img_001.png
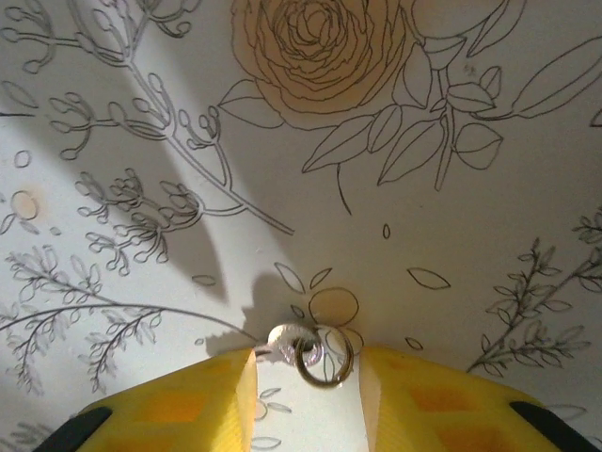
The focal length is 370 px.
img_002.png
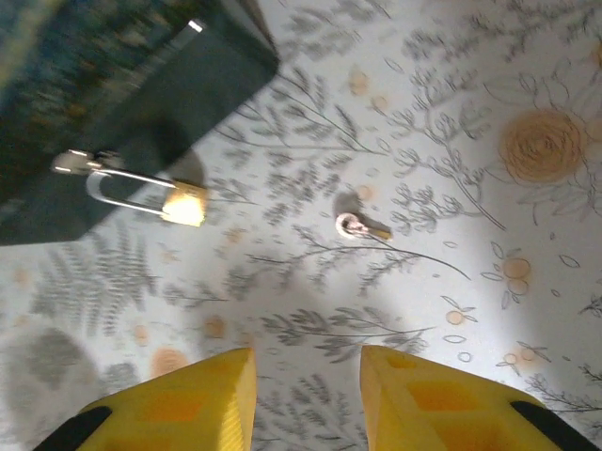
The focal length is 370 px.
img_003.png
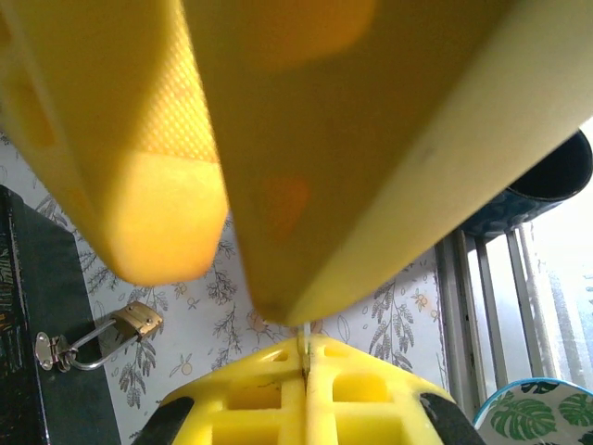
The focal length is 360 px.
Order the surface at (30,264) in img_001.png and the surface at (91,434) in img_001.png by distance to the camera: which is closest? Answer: The surface at (91,434) in img_001.png is nearer the lens.
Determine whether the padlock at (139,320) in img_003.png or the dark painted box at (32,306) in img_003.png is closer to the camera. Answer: The dark painted box, by the look of it.
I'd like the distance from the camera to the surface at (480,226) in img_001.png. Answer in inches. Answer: The camera is 3.1 inches from the surface at (480,226) in img_001.png.
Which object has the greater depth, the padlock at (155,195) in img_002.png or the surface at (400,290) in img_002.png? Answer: I think the padlock at (155,195) in img_002.png.
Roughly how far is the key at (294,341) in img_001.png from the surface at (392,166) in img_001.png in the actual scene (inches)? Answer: 2.0 inches or so.
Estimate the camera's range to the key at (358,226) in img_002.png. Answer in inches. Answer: The camera is 9.0 inches from the key at (358,226) in img_002.png.
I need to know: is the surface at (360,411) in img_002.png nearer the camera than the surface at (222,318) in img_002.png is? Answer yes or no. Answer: Yes.
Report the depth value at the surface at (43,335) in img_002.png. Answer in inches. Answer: The camera is 13.5 inches from the surface at (43,335) in img_002.png.
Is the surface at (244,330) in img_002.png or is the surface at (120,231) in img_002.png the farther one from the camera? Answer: The surface at (120,231) in img_002.png is farther.
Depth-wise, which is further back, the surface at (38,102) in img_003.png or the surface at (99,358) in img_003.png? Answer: Farther: the surface at (99,358) in img_003.png
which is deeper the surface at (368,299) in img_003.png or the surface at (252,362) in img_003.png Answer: It would be the surface at (368,299) in img_003.png.
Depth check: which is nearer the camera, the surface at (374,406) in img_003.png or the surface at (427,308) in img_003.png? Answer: Looks like the surface at (374,406) in img_003.png.
